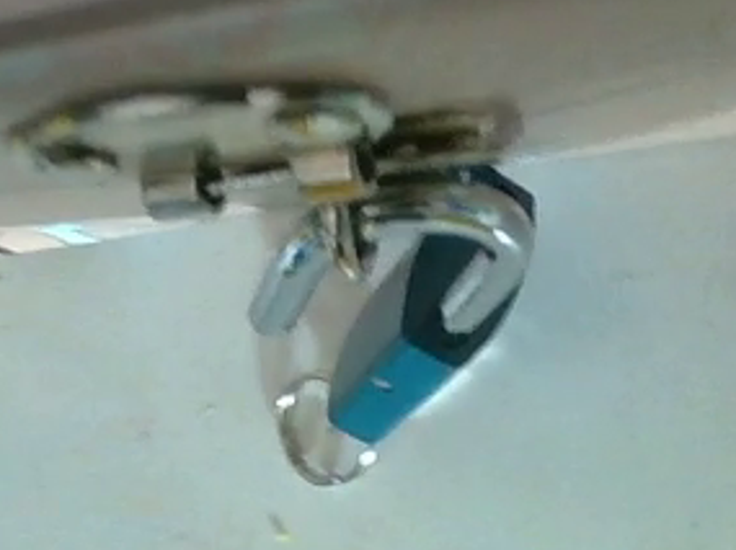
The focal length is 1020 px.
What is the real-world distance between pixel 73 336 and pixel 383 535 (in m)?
0.055

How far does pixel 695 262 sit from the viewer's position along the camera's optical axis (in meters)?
0.119

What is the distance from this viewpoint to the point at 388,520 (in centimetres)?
13.7

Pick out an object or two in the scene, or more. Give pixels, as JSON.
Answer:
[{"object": "silvery hasp", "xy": [244, 148]}, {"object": "small metal ring", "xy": [306, 437]}]

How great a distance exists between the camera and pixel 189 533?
0.490ft

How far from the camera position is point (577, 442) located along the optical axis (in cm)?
12.6

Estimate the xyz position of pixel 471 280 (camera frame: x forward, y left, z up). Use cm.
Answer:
(10.1, -1.0, -0.1)

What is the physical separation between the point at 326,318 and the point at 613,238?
4.1 centimetres

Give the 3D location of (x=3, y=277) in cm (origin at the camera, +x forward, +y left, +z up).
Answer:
(16.1, 5.4, 0.0)

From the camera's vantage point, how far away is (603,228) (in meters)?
0.124

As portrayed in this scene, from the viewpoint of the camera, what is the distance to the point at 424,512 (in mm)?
135

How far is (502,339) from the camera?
0.130m

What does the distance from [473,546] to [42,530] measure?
68mm

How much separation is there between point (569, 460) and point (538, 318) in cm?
1.8

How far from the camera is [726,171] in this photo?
0.386ft
